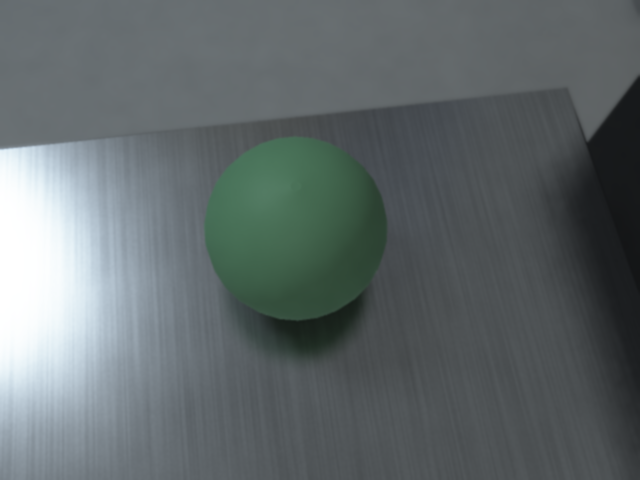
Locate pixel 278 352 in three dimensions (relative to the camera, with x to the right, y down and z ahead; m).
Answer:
(-0.014, 0.037, 0.218)

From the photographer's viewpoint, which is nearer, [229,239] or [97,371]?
[229,239]

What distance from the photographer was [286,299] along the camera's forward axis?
185mm

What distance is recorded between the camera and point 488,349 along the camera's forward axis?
0.22 metres

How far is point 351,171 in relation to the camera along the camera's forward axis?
0.616ft

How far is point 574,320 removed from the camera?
225 millimetres

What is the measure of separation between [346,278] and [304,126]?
3.46 inches

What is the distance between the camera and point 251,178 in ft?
0.60

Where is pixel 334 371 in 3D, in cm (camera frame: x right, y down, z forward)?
(0.5, 4.3, 21.6)

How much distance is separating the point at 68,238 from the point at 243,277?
83 millimetres

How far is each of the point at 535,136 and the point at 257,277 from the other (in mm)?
134

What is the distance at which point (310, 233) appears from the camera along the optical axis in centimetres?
17.6

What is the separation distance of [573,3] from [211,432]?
4.967 feet

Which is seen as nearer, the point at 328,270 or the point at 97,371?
the point at 328,270

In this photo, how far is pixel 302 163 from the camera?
0.598ft

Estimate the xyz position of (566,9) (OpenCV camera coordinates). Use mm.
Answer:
(550, -514, 1456)

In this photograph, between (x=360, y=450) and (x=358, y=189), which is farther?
(x=360, y=450)

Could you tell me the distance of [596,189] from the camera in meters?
0.25

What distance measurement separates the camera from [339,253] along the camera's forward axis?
0.591 feet

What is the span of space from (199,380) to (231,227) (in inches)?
2.38
